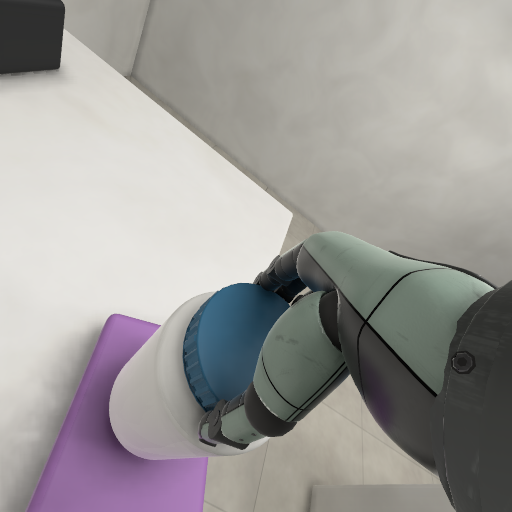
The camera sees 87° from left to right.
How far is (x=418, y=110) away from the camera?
188.9 centimetres

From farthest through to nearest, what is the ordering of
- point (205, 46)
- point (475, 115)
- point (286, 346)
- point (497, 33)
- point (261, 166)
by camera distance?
point (261, 166) > point (205, 46) > point (475, 115) > point (497, 33) > point (286, 346)

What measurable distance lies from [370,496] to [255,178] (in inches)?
89.00

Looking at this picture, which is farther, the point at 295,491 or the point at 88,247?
the point at 295,491

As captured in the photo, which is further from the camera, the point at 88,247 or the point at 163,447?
the point at 88,247

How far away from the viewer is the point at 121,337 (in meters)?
0.329

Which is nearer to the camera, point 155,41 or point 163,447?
point 163,447

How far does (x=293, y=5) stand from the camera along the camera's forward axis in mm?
1742

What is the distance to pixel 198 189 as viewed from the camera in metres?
0.673

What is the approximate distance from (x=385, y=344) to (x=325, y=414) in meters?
1.684

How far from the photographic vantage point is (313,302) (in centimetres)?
9.0

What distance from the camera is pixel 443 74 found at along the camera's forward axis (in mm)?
1742

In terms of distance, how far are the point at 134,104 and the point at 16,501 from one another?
2.624 ft

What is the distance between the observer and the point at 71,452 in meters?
0.251

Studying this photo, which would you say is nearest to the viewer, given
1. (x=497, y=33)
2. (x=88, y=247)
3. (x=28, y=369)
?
(x=28, y=369)

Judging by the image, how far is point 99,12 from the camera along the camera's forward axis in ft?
5.398

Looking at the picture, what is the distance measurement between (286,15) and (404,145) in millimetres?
1224

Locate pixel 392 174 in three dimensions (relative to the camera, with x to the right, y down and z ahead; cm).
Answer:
(111.2, -66.4, 218.6)

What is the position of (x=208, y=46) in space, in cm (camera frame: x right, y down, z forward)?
(-35.5, -156.7, 200.7)

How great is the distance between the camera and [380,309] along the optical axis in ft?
0.219

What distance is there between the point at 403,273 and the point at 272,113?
2.389 metres

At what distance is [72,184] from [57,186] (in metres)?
0.024

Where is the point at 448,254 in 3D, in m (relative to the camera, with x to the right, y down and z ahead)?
(1.767, -0.014, 2.462)
